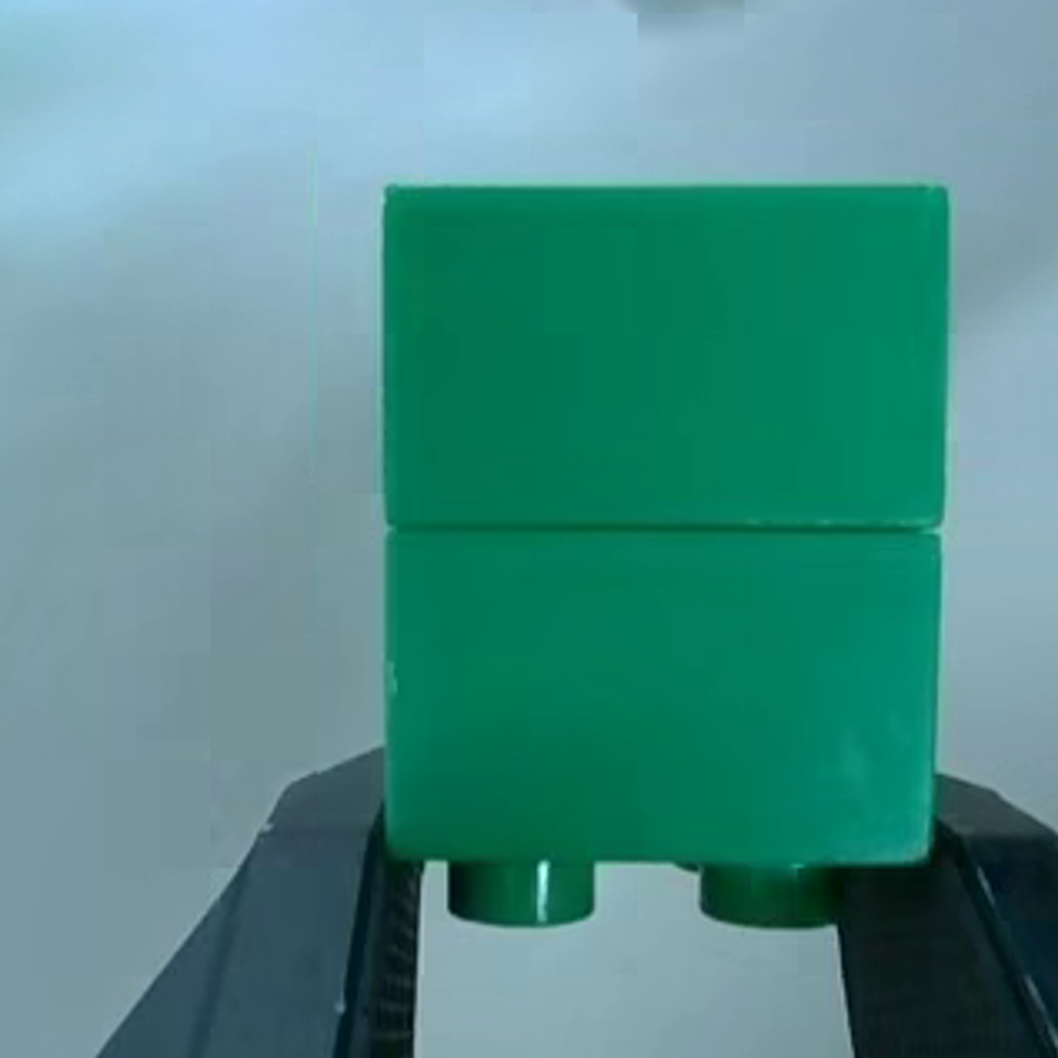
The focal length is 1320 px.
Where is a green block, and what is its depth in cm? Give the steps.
Pixel: (622, 358)
Endpoints: (385, 357), (946, 357)
Span in the image = 946 - 385 = 561 px
Actual span ≈ 3.3 cm
Distance = focal length * actual span / span in the image = 1320 * 3.3 / 561 = 7.8 cm
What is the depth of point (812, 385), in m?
0.08
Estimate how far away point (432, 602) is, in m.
0.08
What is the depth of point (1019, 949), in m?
0.07
